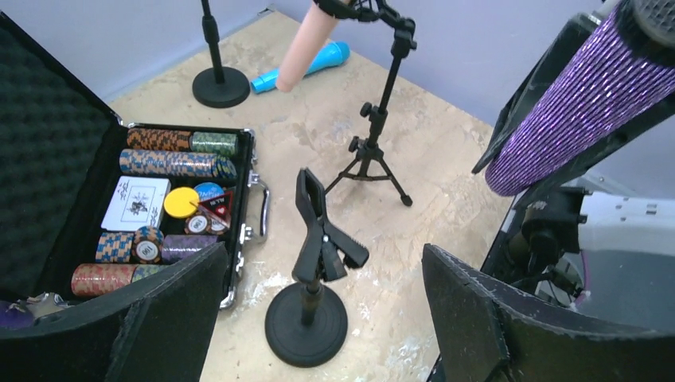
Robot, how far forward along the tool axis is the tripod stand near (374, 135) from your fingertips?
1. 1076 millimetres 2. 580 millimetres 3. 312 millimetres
3. 312 millimetres

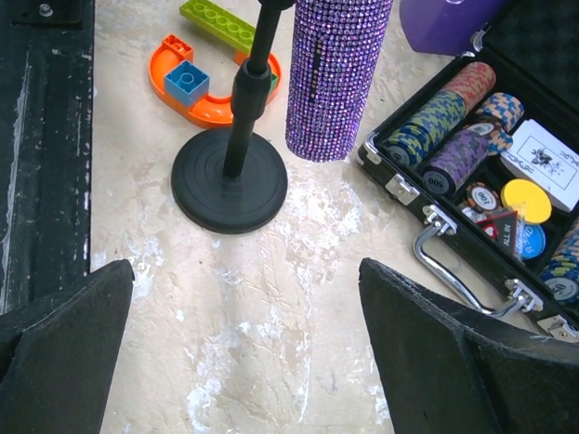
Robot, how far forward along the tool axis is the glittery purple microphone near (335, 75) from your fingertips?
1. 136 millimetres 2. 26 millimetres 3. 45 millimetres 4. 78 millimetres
4. 78 millimetres

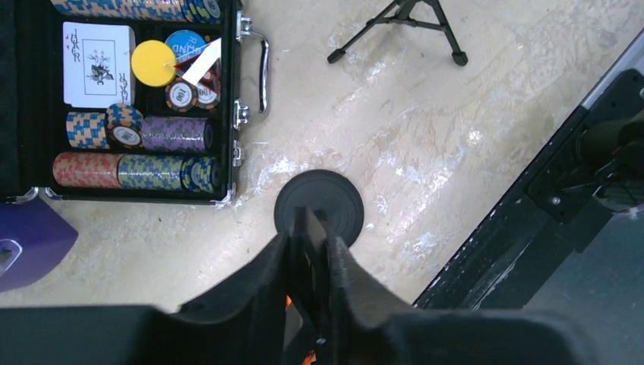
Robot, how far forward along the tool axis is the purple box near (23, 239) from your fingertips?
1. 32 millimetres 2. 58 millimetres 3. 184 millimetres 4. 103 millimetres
4. 103 millimetres

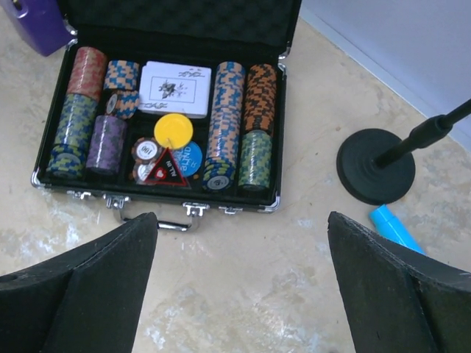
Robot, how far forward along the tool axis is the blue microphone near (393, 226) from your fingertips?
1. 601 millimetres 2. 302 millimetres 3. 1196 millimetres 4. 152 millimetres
4. 152 millimetres

